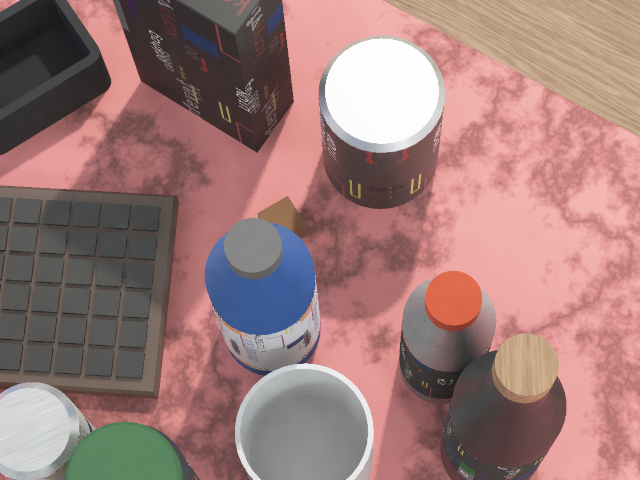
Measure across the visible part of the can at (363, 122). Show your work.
Real span ≈ 7.0 cm
Endpoints: (320, 122), (441, 122)
Span in pixels = 441 − 320 = 121 px
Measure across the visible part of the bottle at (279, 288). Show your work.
Real span ≈ 5.8 cm
Endpoints: (214, 309), (315, 278)
Span in pixels = √((315 − 214)² + (309 − 278)²) = 106 px
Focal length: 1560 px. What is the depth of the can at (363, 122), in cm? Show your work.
Depth = focal length × real span / span in pixels = 1560 × 7.0 / 121 = 90.2 cm
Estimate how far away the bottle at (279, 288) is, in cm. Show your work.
Depth = focal length × real span / span in pixels = 1560 × 5.8 / 106 = 85.4 cm
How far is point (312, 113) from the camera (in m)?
1.02
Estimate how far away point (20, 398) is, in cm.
83.0
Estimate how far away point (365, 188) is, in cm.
96.0
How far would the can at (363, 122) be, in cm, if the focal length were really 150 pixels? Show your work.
Depth = focal length × real span / span in pixels = 150 × 7.0 / 121 = 8.7 cm
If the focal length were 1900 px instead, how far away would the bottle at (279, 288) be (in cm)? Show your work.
Depth = focal length × real span / span in pixels = 1900 × 5.8 / 106 = 104.0 cm
